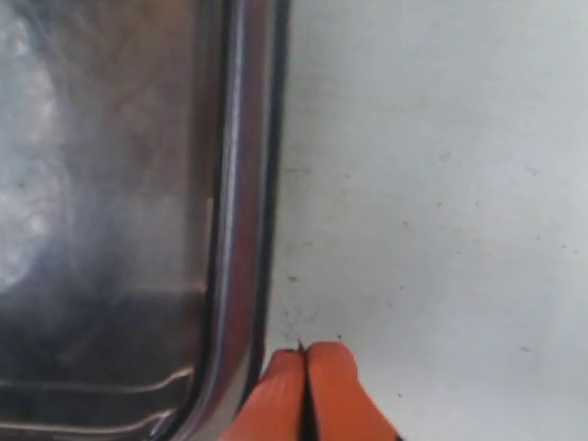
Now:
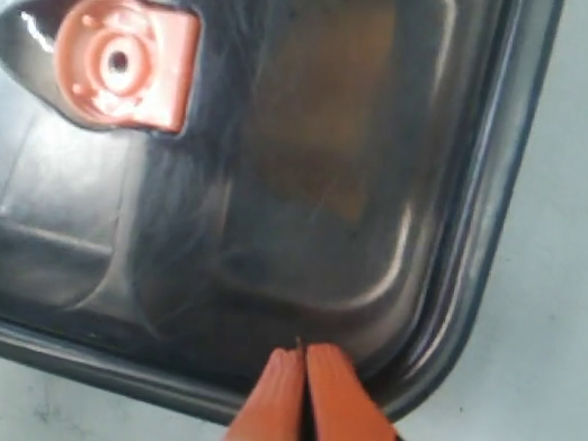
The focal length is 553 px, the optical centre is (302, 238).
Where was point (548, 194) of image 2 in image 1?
[392, 93]
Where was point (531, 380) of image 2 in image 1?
[418, 289]
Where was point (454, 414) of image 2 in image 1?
[353, 340]
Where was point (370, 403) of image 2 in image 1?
on the gripper
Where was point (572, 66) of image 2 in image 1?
out of view
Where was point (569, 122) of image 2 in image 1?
[396, 9]
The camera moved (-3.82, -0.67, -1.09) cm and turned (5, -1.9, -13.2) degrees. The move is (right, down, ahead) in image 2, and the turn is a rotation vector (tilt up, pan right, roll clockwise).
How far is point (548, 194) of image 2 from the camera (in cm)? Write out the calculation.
Same point in image 1: (392, 93)
Lens distortion: small
Without the rotation = (392, 93) rotated by (-5, 1.9, 13.2) degrees = (434, 168)
Disparity in x = 434 - 548 = -114 px
Pixels from centre = 434 - 302 = 132 px
Depth = (focal length · move right - pixels from centre · move ahead) / disparity = (553 · (-3.82) - 132 · (-1.09)) / (-114) = (-2112.46 - (-143.88)) / (-114) = -1968.58 / (-114) = 17.3 cm
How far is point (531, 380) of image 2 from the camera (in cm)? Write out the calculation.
Same point in image 1: (418, 289)
Lens distortion: small
Without the rotation = (418, 289) rotated by (-5, 1.9, 13.2) degrees = (418, 366)
Disparity in x = 418 - 531 = -113 px
Pixels from centre = 418 - 302 = 116 px
Depth = (focal length · move right - pixels from centre · move ahead) / disparity = (553 · (-3.82) - 116 · (-1.09)) / (-113) = (-2112.46 - (-126.44)) / (-113) = -1986.02 / (-113) = 17.6 cm
